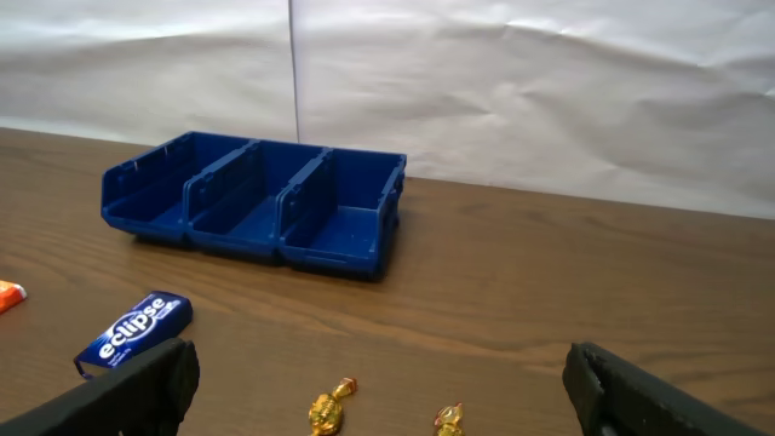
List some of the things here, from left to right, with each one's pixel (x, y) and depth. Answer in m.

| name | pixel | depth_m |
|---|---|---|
| blue plastic bin | [143, 195] | 0.437 |
| blue eclipse gum pack | [160, 316] | 0.304 |
| blue plastic bin | [231, 207] | 0.446 |
| gold wrapped candy | [326, 413] | 0.257 |
| blue plastic bin | [342, 214] | 0.487 |

